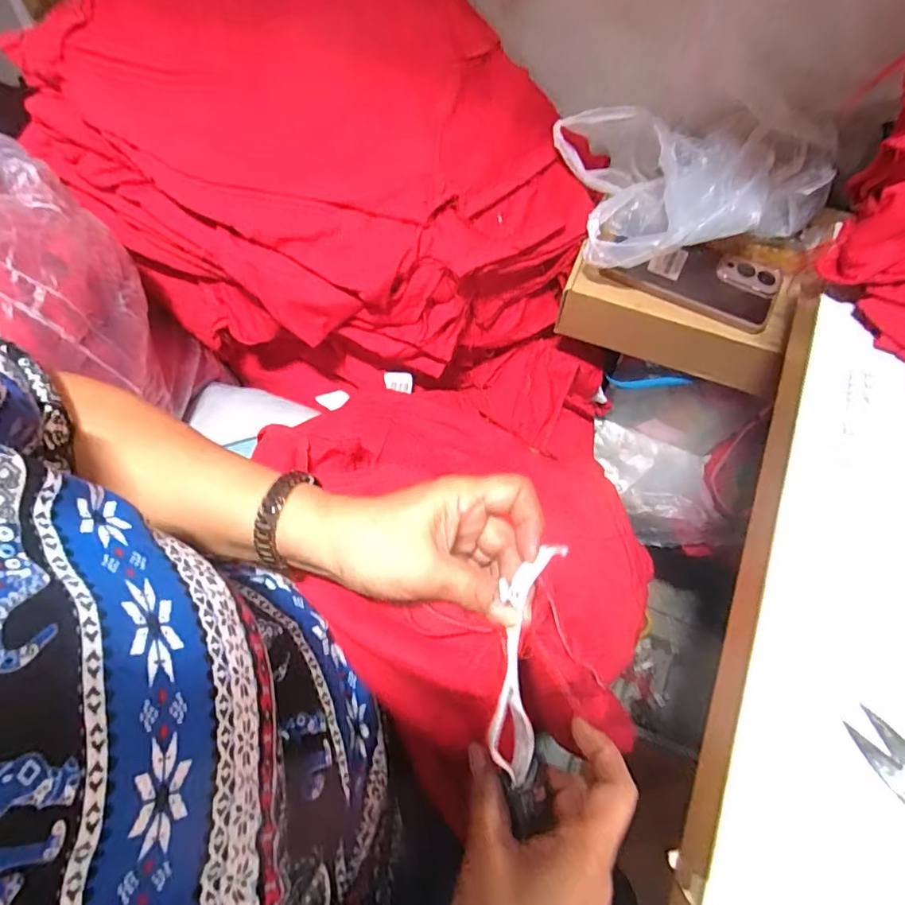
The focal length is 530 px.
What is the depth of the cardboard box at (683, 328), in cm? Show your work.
Opposite edges: (563, 292), (785, 343)
Actual span ≈ 23.5 cm
Apparent span = √((785 - 563)² + (343 - 292)²) = 228 px
Distance = focal length · actual span / apparent span = 530 · 23.5 / 228 = 54.6 cm
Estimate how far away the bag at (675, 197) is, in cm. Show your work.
Opposite edges: (587, 216), (834, 168)
Actual span ≈ 23.6 cm
Apparent span = √((834 - 587)² + (216 - 168)²) = 252 px
Distance = focal length · actual span / apparent span = 530 · 23.6 / 252 = 49.6 cm
